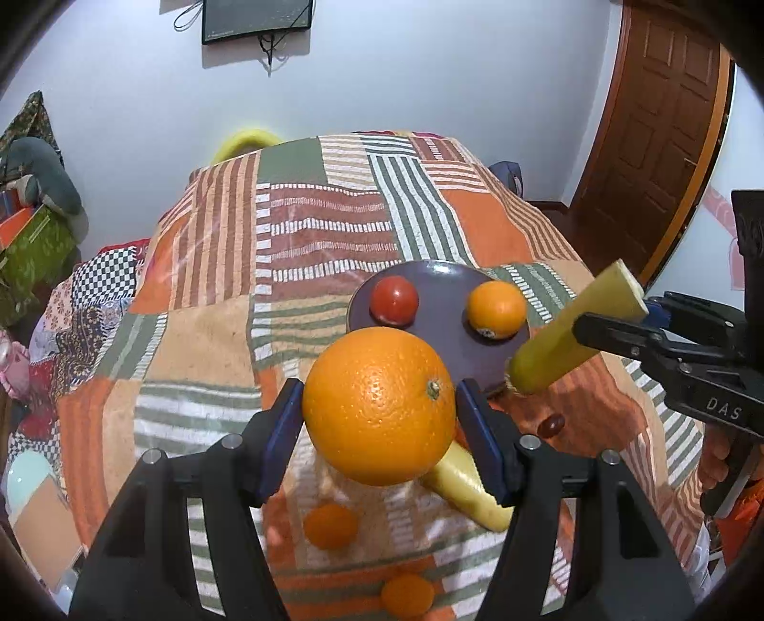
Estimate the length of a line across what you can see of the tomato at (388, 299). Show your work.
Real size ≈ 4.9 cm
Endpoints: (370, 296), (418, 305)
Size in pixels = √((418 - 370)² + (305 - 296)²) = 49 px
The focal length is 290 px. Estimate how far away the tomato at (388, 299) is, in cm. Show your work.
Depth = focal length · real size / size in pixels = 290 · 4.9 / 49 = 29.0 cm
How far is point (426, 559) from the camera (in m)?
0.149
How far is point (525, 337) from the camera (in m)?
0.281
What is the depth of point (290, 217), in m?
0.371
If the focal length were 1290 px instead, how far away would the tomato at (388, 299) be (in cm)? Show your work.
Depth = focal length · real size / size in pixels = 1290 · 4.9 / 49 = 129.0 cm
